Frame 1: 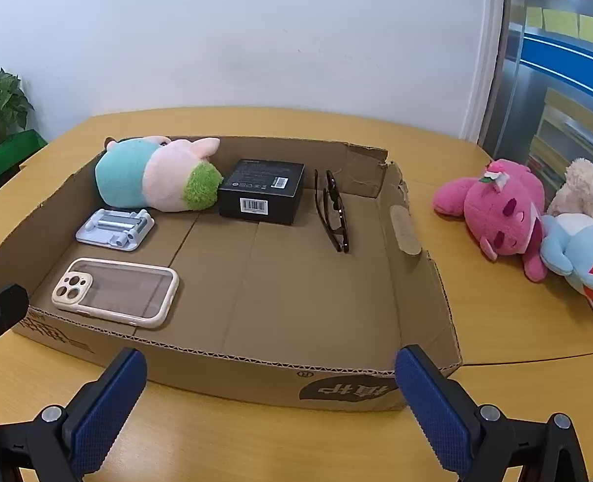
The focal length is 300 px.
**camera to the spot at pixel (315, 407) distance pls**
21.4 cm

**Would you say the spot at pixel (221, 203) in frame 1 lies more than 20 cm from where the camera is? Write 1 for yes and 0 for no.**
1

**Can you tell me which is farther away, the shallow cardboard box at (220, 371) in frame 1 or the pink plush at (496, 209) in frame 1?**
The pink plush

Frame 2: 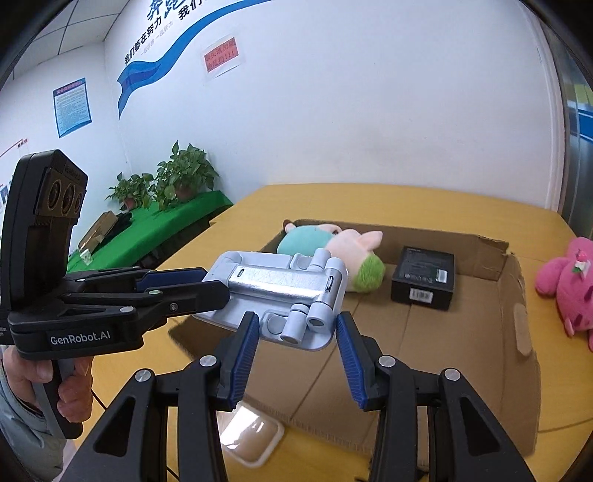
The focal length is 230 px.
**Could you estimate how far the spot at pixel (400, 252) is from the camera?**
39.8 cm

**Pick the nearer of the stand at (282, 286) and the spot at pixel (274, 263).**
The stand at (282, 286)

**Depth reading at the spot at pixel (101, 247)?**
105.2 cm

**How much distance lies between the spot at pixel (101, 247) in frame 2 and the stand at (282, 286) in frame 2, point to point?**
153.7 cm

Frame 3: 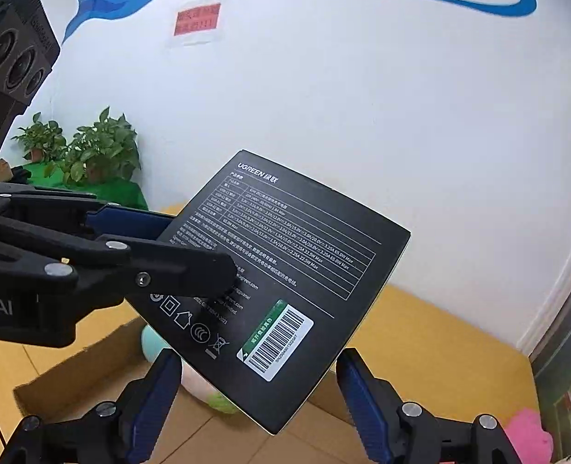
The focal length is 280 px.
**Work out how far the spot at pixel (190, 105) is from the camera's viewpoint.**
101.4 cm

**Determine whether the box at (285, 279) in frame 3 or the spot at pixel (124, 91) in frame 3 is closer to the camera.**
The box at (285, 279) in frame 3

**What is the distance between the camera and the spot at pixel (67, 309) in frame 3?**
6.0 cm

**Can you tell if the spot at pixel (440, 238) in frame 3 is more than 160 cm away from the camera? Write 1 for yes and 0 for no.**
0

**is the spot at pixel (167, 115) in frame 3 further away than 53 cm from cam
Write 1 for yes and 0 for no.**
1

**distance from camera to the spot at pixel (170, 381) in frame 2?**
6.7 cm

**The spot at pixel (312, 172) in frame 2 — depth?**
93.7 cm

